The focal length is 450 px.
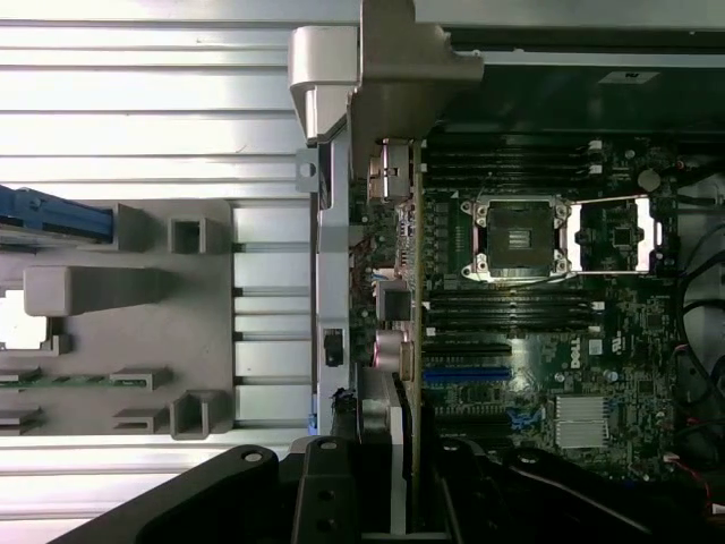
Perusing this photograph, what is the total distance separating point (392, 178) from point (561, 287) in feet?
1.027

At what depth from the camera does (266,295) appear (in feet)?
1.317

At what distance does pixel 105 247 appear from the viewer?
1.166 ft

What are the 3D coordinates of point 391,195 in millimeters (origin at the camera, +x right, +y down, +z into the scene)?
(8, -22, 121)

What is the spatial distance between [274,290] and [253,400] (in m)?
0.101

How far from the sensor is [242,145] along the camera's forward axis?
39.9 cm

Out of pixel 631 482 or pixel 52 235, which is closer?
pixel 52 235

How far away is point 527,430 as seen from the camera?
0.385 m

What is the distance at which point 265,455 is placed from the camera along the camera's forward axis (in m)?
0.100

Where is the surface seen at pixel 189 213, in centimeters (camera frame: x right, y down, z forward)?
(-15.2, -5.6, 39.4)

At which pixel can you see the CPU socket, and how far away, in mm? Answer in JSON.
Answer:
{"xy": [517, 238], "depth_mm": 383}

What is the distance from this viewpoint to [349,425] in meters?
0.125

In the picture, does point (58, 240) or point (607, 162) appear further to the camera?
point (607, 162)

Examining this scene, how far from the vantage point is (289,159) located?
40.0cm

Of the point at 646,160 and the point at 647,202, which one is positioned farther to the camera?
the point at 646,160

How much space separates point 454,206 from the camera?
0.383 meters

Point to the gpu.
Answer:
(395,307)

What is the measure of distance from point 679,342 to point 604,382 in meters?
0.075

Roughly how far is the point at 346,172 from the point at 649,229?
246 millimetres
